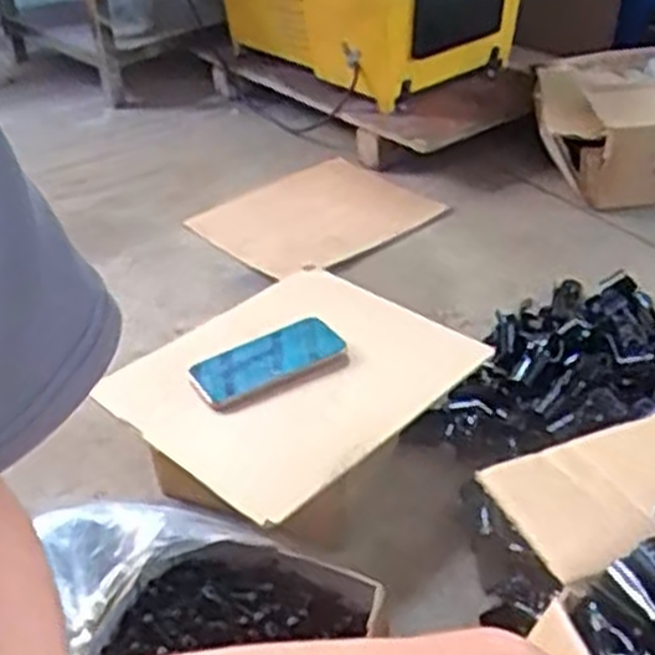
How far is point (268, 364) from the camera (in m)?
0.908
